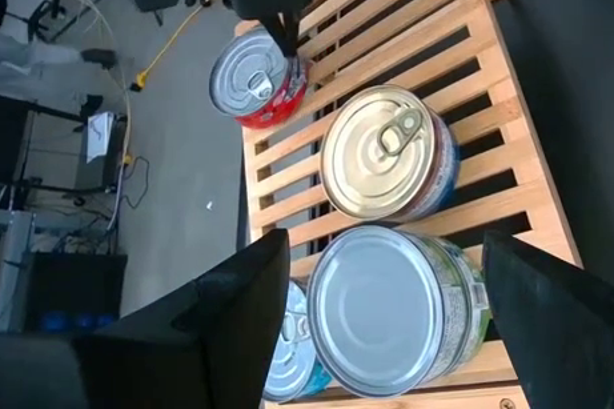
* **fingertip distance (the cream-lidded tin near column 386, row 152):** 15.8 cm
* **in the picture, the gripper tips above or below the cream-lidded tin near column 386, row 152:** below
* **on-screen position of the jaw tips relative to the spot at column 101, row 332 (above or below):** above
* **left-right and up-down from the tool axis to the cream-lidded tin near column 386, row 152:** 1.1 cm to the right, 2.3 cm down
